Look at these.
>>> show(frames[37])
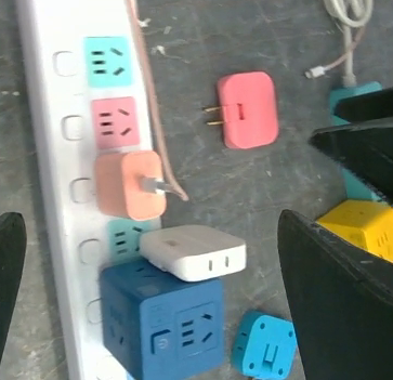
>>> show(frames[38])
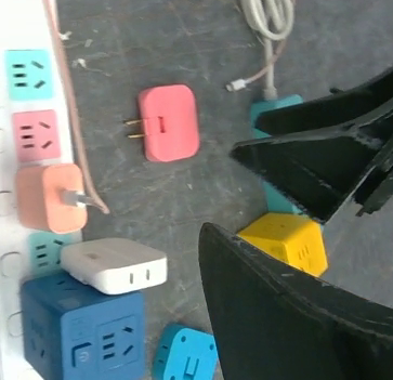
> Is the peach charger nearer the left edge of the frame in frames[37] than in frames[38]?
No
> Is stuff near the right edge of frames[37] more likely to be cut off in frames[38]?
No
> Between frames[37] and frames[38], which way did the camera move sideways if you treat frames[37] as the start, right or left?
Right
